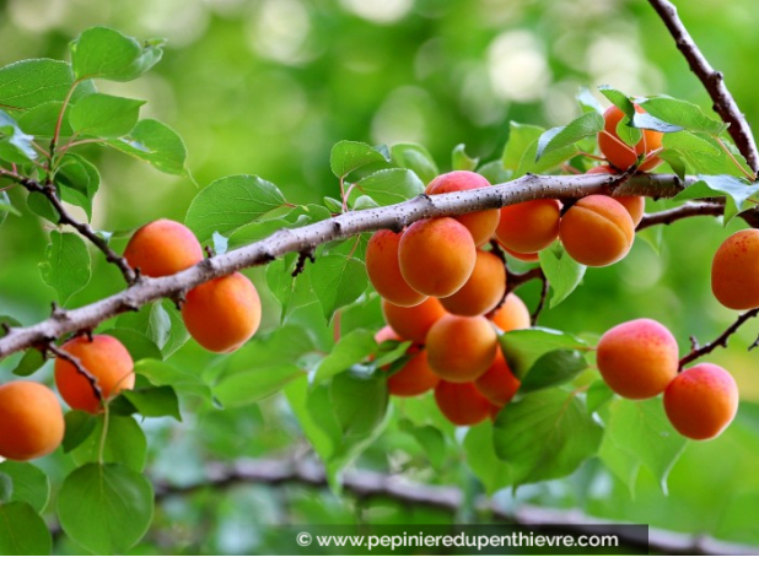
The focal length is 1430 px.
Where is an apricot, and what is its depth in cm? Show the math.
Location: (638, 358)
Edges: (597, 366), (677, 351)
Apparent size = sqrt((677 - 597)^2 + (366 - 351)^2) = 81 px
Actual size: about 4.4 cm
Distance = focal length * actual size / apparent size = 1430 * 4.4 / 81 = 77.7 cm
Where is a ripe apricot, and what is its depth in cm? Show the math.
Location: (98, 367)
Edges: (60, 395), (125, 347)
Apparent size = sqrt((125 - 60)^2 + (395 - 347)^2) = 81 px
Actual size: about 4.0 cm
Distance = focal length * actual size / apparent size = 1430 * 4.0 / 81 = 70.6 cm
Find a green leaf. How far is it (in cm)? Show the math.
Location: (545, 436)
Edges: (495, 448), (596, 423)
Apparent size = sqrt((596 - 495)^2 + (448 - 423)^2) = 104 px
Actual size: about 6.0 cm
Distance = focal length * actual size / apparent size = 1430 * 6.0 / 104 = 82.5 cm
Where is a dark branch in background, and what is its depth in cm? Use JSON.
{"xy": [448, 504], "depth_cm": 119.3}
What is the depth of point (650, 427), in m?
0.837
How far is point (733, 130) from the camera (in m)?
0.762
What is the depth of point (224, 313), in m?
0.688
